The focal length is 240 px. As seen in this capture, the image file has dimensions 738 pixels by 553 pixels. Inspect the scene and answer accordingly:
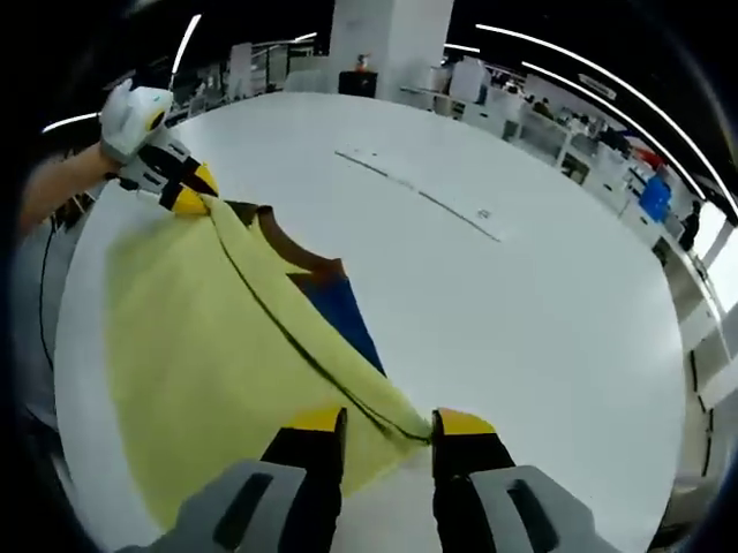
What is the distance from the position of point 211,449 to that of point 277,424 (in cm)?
5.2

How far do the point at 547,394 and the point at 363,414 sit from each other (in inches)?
5.35

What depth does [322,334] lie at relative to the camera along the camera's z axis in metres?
0.15

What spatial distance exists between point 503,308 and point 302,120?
0.67m

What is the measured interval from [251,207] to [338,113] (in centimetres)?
57.1

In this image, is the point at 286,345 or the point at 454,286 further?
the point at 454,286

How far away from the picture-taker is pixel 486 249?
0.23 metres

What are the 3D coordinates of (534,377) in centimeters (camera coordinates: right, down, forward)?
(11.4, 6.0, 15.2)

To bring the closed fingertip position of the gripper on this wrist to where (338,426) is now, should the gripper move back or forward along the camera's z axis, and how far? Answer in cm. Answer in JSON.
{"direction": "back", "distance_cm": 3.8}

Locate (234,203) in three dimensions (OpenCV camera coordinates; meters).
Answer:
(-0.173, -0.110, 0.231)

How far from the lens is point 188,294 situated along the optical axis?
152 mm

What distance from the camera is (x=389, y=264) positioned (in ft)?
0.66

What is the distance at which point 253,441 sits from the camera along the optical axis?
10.2 cm

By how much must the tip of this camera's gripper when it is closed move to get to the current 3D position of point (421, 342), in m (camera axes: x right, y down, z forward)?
(0.014, -0.025, 0.034)

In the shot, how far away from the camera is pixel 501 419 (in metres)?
0.13

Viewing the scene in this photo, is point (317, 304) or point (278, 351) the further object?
point (317, 304)

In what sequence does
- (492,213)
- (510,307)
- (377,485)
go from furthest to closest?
(492,213) → (510,307) → (377,485)

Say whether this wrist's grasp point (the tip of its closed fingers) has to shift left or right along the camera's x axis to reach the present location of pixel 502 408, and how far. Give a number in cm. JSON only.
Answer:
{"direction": "right", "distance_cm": 6.8}

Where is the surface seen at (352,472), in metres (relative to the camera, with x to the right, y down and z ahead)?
(-0.017, 0.095, 0.107)

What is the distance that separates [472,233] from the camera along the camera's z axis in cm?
24.7

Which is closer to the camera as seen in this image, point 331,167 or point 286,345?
point 286,345

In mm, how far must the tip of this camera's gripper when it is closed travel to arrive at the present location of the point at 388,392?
9

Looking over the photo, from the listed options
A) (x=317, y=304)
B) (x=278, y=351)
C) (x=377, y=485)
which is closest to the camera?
(x=377, y=485)

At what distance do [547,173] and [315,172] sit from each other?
1.947 ft

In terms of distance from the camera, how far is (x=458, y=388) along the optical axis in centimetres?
14.4

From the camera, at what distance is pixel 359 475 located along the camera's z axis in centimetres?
10.6

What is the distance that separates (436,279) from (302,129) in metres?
0.50
